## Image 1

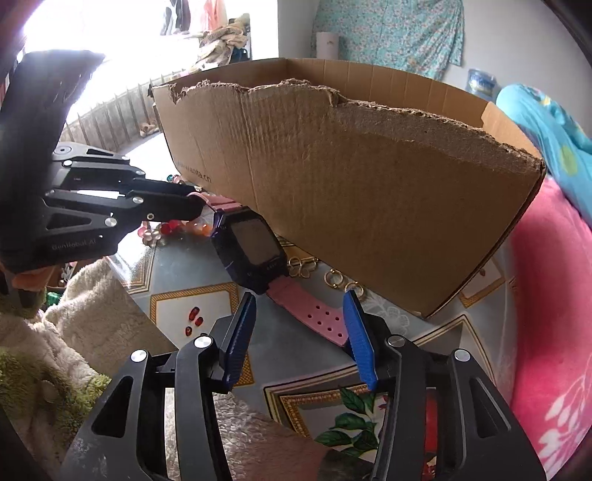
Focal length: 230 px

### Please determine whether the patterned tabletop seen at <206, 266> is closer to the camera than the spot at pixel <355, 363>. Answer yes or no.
no

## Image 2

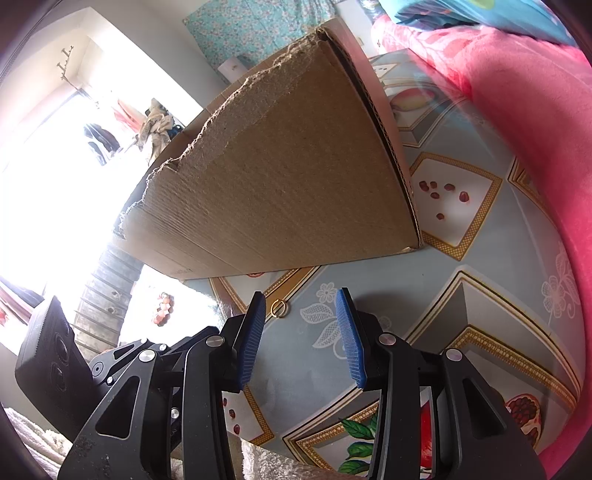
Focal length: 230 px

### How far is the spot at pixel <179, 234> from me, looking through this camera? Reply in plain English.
The depth is 5.6 inches.

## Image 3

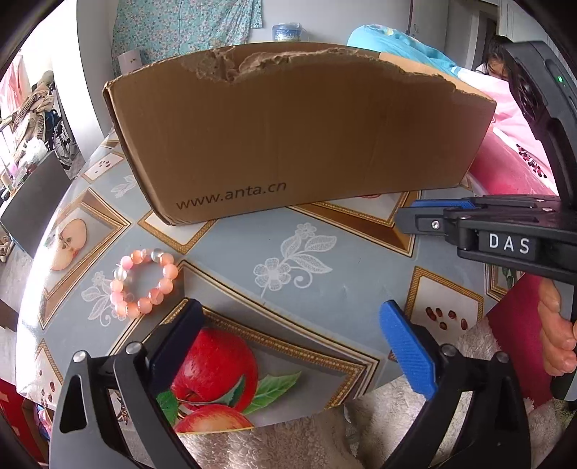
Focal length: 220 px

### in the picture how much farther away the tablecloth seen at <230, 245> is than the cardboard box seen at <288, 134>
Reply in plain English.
It's 1.1 inches deeper.

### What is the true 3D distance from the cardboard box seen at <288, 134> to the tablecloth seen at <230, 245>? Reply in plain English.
I'd say 3.1 inches.

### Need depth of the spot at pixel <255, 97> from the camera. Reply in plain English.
It's about 3.6 inches away.

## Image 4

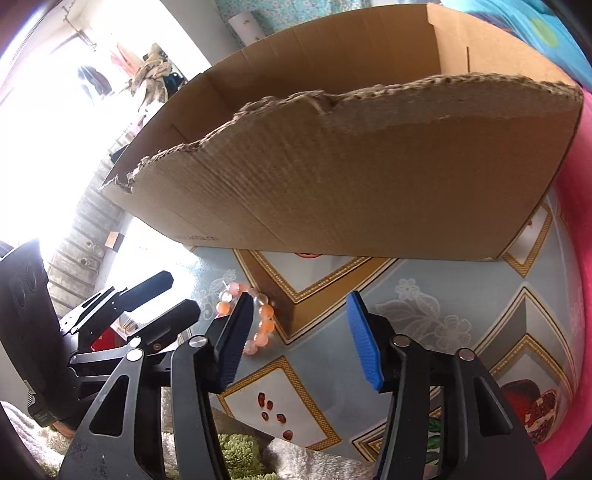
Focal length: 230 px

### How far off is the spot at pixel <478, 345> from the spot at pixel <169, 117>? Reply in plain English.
14.7 inches or so.

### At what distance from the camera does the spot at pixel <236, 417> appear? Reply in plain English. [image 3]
Maybe 3.2 inches.

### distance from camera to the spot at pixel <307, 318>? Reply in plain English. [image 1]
It's roughly 4.6 inches from the lens.

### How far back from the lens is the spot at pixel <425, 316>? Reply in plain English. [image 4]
4.8 inches, roughly.

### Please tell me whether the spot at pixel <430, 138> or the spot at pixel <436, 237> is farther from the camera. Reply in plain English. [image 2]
The spot at pixel <430, 138>, it's more distant.

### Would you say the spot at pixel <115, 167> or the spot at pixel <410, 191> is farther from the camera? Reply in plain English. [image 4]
The spot at pixel <115, 167>, I'd say.

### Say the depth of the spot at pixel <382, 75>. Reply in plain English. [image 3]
3.5 inches.

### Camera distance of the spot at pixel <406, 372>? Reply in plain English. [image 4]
Depth: 2.4 inches.

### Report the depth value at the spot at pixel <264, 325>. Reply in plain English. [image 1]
Depth: 5.0 inches.

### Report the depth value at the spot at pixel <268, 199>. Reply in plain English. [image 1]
Its depth is about 5.3 inches.

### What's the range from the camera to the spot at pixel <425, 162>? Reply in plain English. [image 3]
It's about 6.0 inches away.

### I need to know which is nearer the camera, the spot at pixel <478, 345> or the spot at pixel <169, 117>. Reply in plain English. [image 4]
The spot at pixel <478, 345> is the nearer one.

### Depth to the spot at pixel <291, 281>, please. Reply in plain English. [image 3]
That's 5.0 inches.

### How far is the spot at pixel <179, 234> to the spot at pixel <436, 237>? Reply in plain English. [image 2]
6.4 inches

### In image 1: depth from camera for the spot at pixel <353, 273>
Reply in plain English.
5.3 inches from the camera.

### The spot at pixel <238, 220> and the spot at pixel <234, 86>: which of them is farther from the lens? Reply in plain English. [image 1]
The spot at pixel <238, 220> lies farther out.

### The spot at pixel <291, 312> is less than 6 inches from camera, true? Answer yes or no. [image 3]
yes

